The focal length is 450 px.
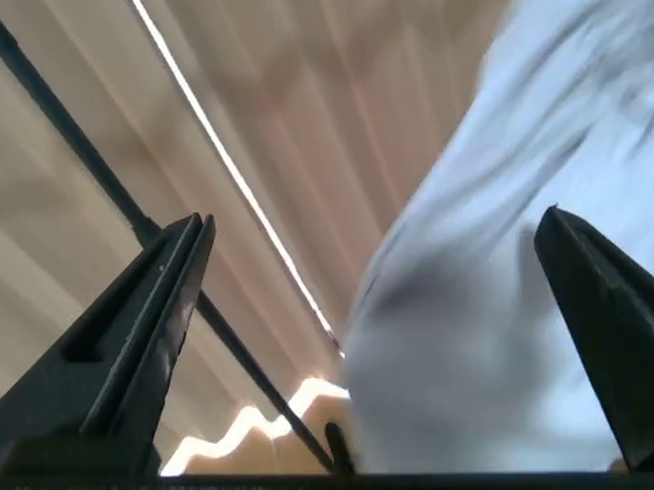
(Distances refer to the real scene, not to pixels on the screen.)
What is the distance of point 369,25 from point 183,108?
33.9 centimetres

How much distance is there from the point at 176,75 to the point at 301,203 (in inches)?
12.33

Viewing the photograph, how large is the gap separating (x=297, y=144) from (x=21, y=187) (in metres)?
0.46

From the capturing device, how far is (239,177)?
79.9cm

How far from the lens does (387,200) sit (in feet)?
3.01

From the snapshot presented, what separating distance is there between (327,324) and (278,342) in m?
0.13

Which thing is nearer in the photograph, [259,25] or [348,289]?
[259,25]

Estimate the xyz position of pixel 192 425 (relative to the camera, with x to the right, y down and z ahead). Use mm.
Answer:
(-329, 443, 1083)

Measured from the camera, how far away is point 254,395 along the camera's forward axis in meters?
1.11

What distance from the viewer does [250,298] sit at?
94.4cm

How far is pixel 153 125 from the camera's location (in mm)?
721

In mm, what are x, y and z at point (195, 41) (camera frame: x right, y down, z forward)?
(-201, -311, 675)

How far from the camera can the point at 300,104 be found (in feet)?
2.52

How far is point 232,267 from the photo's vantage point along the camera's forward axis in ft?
2.94

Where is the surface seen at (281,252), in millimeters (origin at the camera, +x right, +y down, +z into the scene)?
(-93, 15, 905)

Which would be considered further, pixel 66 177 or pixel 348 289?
pixel 348 289

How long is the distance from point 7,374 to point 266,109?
2.431 ft

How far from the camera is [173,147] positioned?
0.75m

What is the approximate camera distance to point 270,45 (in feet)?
2.33

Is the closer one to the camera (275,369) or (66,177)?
(66,177)

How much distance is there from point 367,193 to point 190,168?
34.2cm
